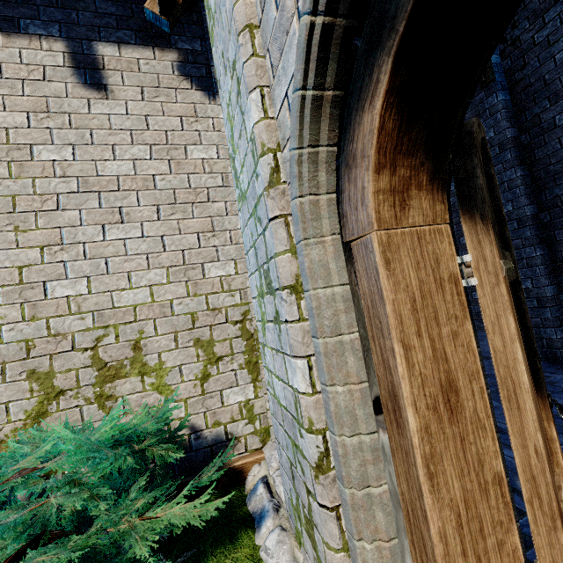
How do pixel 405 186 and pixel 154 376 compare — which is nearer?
pixel 405 186

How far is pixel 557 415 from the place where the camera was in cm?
329

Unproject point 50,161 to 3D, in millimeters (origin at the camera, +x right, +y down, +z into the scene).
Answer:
(-2541, -1321, 3098)

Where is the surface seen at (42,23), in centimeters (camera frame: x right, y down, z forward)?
(-276, -298, 325)

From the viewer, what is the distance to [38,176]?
3047 millimetres

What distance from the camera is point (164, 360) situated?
3.17 meters

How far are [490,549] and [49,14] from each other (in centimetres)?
578

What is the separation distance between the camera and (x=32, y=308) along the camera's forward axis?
9.48 feet

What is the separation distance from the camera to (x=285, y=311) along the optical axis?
151 centimetres

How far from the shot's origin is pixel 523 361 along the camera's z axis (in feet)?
3.33

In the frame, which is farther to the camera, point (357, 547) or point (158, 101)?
point (158, 101)

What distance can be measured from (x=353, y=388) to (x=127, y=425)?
213 cm

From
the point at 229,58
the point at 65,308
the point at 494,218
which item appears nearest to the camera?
the point at 494,218

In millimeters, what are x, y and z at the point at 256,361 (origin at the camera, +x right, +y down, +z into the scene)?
(-307, 986, 3449)

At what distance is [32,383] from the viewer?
2.81 meters

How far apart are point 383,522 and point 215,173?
11.9 ft

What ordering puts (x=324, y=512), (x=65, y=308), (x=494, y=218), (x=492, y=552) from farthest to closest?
1. (x=65, y=308)
2. (x=494, y=218)
3. (x=324, y=512)
4. (x=492, y=552)

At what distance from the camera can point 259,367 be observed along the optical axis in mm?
3451

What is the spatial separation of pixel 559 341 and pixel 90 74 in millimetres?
8092

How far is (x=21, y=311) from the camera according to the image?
9.37 ft

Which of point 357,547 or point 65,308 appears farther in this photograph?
point 65,308

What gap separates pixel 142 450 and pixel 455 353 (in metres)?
2.56

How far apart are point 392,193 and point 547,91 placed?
6323 millimetres
